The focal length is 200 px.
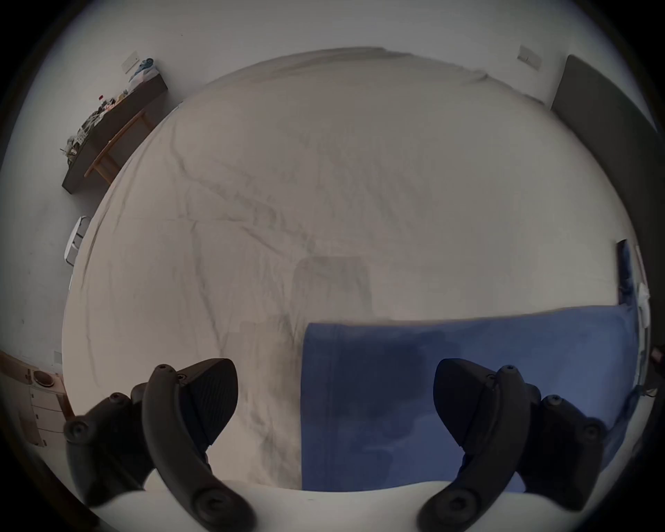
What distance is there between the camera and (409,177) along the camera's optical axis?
0.157 m

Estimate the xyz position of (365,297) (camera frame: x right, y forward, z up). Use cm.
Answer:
(2.1, 12.3, -1.9)

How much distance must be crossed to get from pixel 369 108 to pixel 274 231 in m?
0.228

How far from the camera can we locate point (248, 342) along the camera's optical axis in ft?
0.395

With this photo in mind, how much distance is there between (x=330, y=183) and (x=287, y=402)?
0.172 m

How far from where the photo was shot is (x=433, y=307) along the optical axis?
0.377 feet

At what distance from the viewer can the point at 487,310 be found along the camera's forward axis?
0.352 feet

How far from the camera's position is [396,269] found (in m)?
0.128

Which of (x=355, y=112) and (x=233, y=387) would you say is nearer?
(x=233, y=387)

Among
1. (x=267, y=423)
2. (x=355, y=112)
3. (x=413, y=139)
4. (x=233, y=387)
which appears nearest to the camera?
(x=233, y=387)

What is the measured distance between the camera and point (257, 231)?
6.04 inches

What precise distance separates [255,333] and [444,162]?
0.227 metres

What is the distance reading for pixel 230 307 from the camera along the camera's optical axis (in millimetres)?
131

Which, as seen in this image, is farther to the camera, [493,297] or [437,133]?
[437,133]

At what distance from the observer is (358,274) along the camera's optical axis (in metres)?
0.130

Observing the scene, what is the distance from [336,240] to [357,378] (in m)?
0.093

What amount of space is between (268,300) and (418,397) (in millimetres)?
116

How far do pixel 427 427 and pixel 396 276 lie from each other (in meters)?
0.103

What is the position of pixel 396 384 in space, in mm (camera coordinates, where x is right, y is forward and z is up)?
(38, 101, -70)

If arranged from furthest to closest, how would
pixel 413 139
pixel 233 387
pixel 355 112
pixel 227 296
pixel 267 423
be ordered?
pixel 355 112
pixel 413 139
pixel 227 296
pixel 267 423
pixel 233 387

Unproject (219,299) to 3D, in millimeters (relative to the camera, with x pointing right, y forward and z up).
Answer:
(-87, 135, -25)

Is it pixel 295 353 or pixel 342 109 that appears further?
pixel 342 109

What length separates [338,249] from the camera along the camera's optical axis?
0.138 metres
